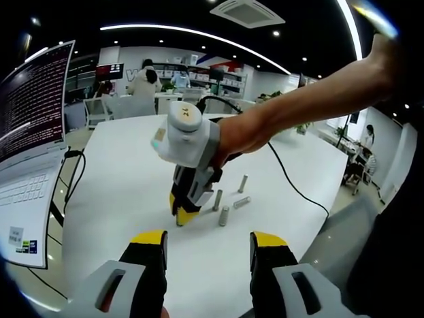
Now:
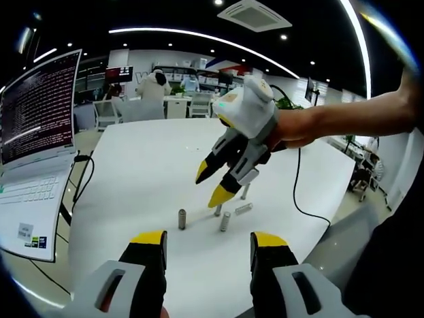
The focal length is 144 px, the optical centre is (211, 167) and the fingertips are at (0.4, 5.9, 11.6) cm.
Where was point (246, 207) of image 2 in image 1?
[244, 200]
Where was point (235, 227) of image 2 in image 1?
[234, 221]
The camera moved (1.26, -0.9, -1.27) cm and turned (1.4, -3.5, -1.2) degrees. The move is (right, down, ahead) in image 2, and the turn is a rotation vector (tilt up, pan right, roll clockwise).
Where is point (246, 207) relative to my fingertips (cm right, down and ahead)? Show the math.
In image 1: (244, 200)
Lens distortion: small
Corrected for the turn = (244, 200) rotated by (-1.4, 3.5, 1.2) degrees = (253, 205)
Disparity in x = 253 - 246 = 7 px, too small to triangulate
Estimated depth: about 36.4 cm
Right of the camera: about 9.1 cm
Down from the camera: about 10.7 cm
Offset = (right, down, depth) - fingertips = (9.1, 10.7, 36.4) - (0.4, 5.9, 11.6) = (8.7, 4.8, 24.8) cm
Would the fingertips close on that exact spot? no
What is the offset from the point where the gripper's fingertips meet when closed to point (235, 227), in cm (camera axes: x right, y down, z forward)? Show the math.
In image 1: (234, 221)
Lens distortion: small
Corrected for the turn = (234, 221) rotated by (-1.4, 3.5, 1.2) degrees = (242, 226)
Disparity in x = 242 - 235 = 7 px, too small to triangulate
Estimated depth: about 31.4 cm
Right of the camera: about 5.6 cm
Down from the camera: about 14.1 cm
Offset = (right, down, depth) - fingertips = (5.6, 14.1, 31.4) - (0.4, 5.9, 11.6) = (5.2, 8.2, 19.8) cm
Would the fingertips close on that exact spot? no
